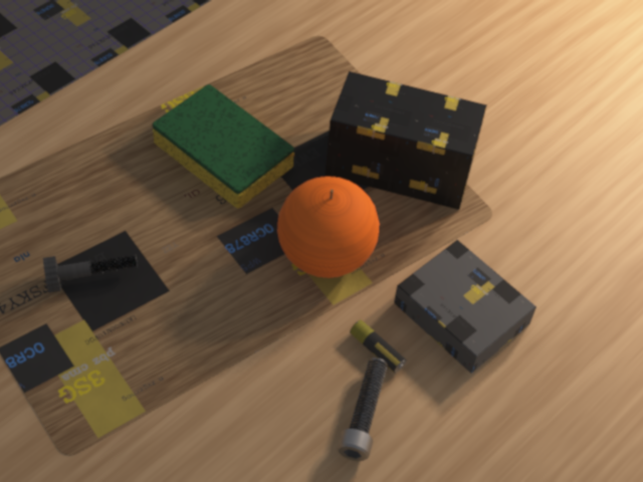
Between the bolt @ column 364, row 414 and the sponge @ column 223, row 145, what's closest to the camera?
a) the sponge b) the bolt
b
Between the spot at pixel column 501, row 477 and the spot at pixel column 387, row 70, what's closest to the camera?
a) the spot at pixel column 501, row 477 b) the spot at pixel column 387, row 70
a
What's the z-distance of the box @ column 464, row 305 from the camera?
a) 51 cm b) 90 cm
b
At what distance from the camera does the spot at pixel column 420, row 98 appear?
a) 156 cm b) 96 cm
b
